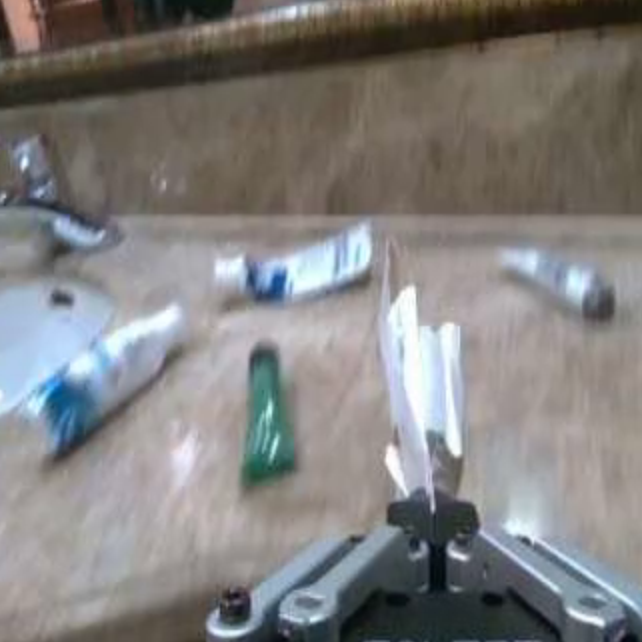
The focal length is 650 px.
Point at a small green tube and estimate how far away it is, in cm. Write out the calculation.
Pixel: (267, 445)
Edges: (269, 345), (269, 479)
Apparent size = 479 − 345 = 134 px
Physical size ≈ 9.4 cm
Depth = focal length × physical size ÷ apparent size = 650 × 9.4 ÷ 134 = 45.6 cm
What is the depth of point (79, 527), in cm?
41.9
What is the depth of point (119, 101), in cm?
83.4
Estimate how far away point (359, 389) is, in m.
0.480
